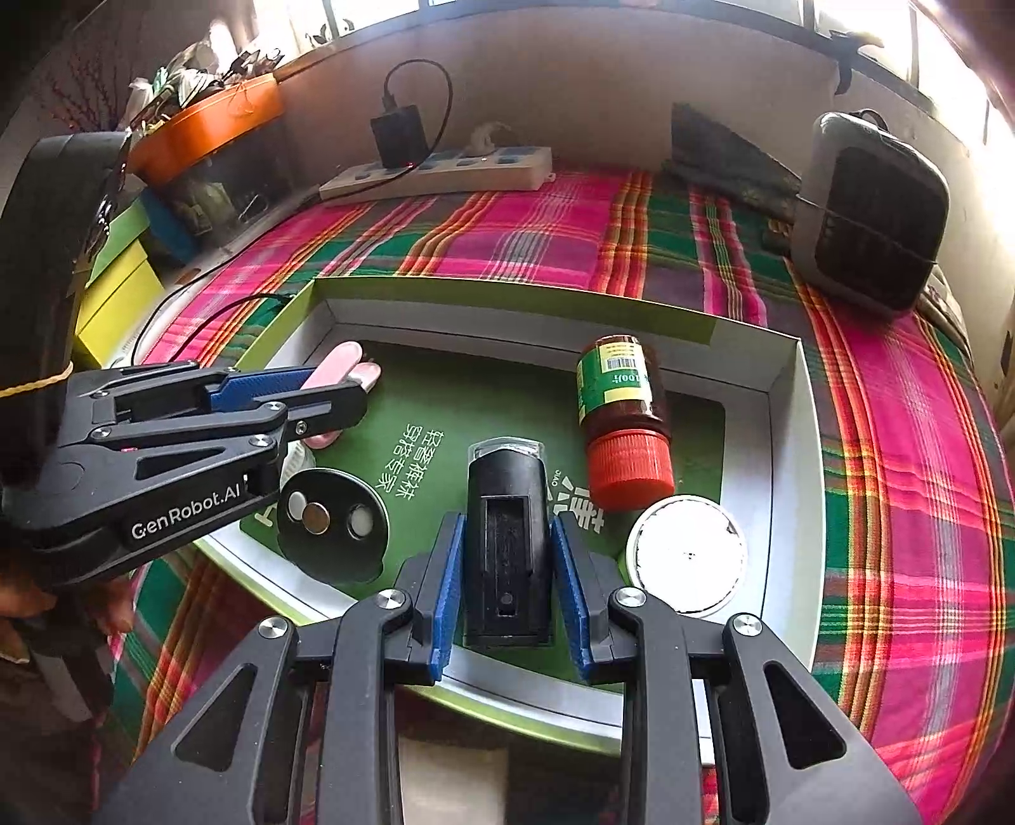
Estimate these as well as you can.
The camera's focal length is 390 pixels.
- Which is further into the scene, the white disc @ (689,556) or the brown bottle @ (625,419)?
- The farther one is the brown bottle.
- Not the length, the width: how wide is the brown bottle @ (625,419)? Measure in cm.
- Somewhere near 2.6 centimeters.
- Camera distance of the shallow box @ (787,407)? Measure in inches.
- Close to 4.9 inches.
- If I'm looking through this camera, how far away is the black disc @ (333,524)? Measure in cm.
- Maybe 11.9 centimeters.
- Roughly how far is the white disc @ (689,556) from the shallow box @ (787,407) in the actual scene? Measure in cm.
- It comes to 8.4 centimeters.
